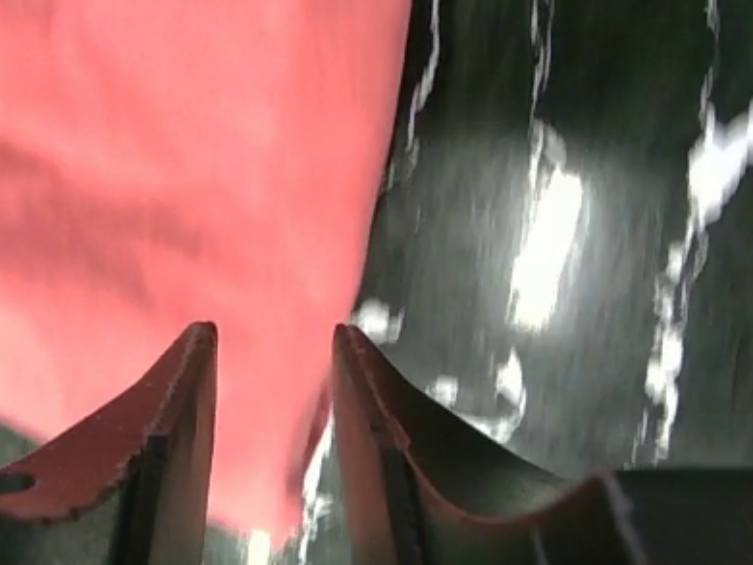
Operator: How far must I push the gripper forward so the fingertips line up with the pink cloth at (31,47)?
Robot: Roughly 81 mm.
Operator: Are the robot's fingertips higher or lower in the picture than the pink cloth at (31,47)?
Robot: Lower.
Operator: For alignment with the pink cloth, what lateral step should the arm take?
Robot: 62 mm left.
